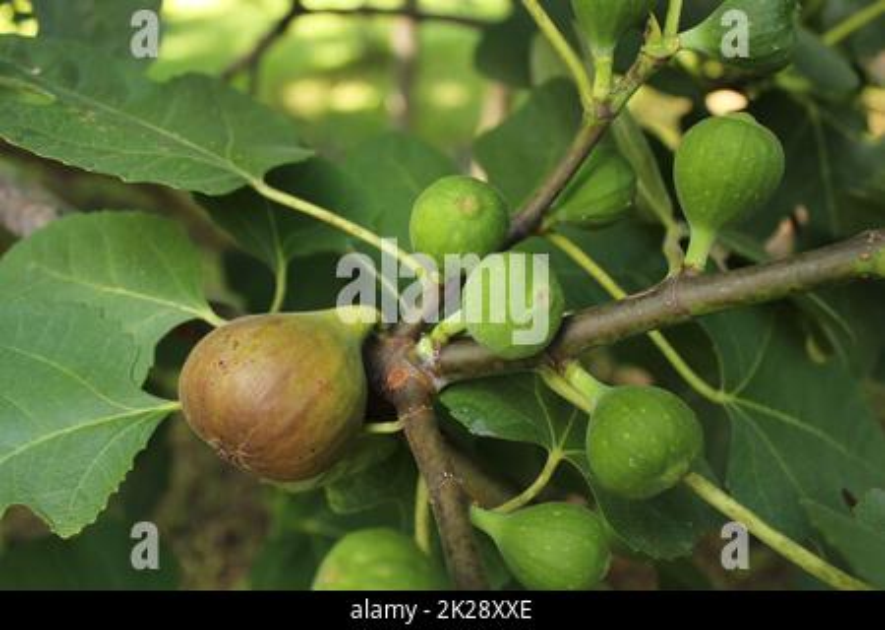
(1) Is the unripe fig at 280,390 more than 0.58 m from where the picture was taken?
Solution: No.
